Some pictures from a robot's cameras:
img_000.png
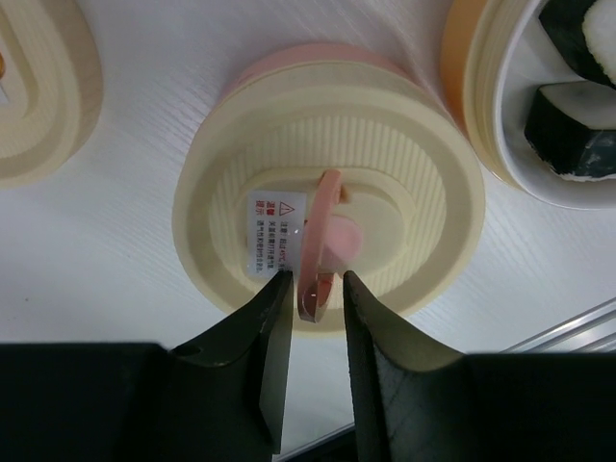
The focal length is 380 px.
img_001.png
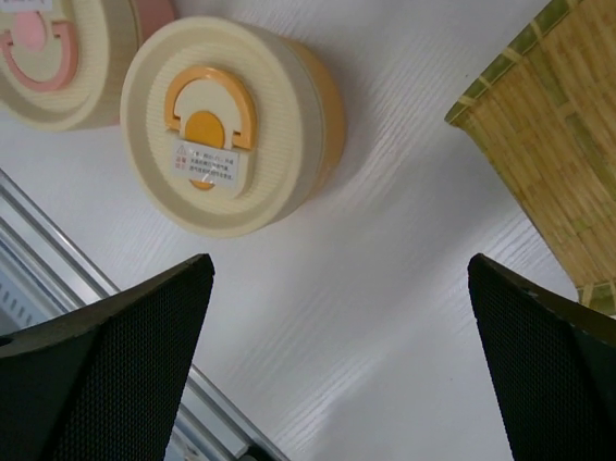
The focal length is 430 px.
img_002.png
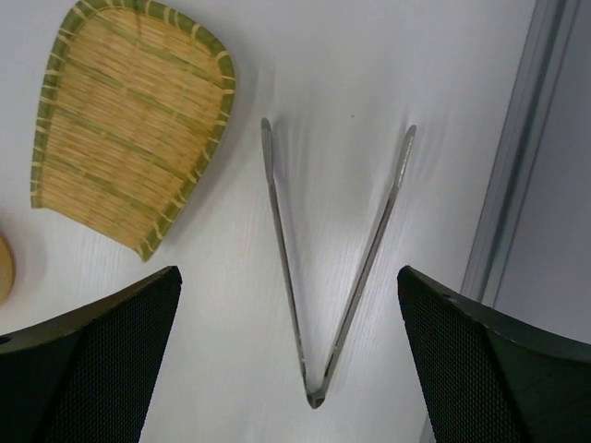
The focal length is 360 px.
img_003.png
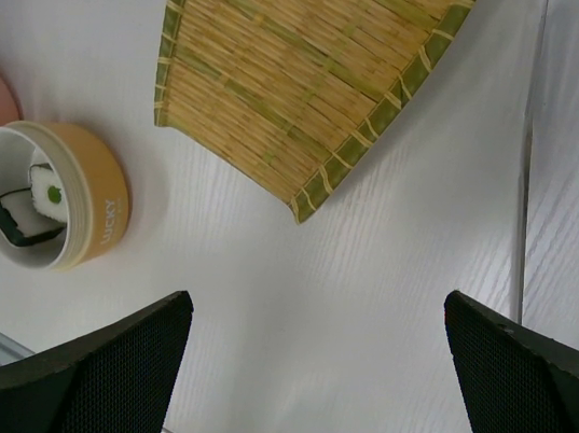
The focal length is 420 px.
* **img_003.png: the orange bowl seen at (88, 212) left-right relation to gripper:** left
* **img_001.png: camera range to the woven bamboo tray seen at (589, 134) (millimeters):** 203
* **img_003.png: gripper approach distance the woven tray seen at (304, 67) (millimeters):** 162
